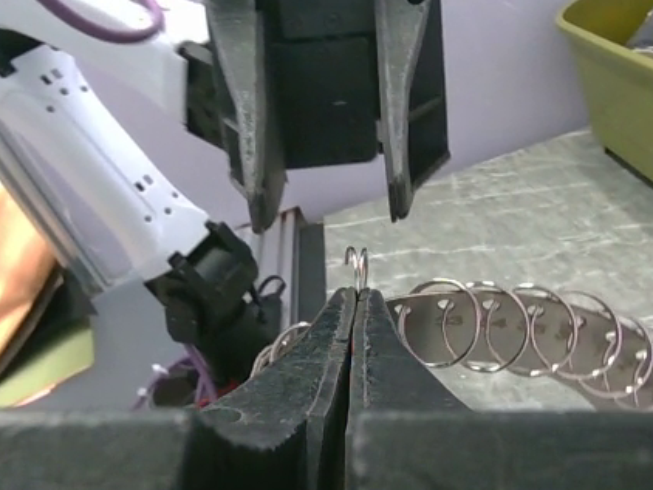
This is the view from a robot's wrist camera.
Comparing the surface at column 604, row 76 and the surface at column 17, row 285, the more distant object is the surface at column 17, row 285.
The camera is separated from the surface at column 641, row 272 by 51.9cm.
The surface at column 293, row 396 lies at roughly 8.3cm from the camera.
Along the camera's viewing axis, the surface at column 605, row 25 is 67.8cm out.
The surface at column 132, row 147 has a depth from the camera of 51.5cm.
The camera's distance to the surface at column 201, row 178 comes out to 83.0cm.
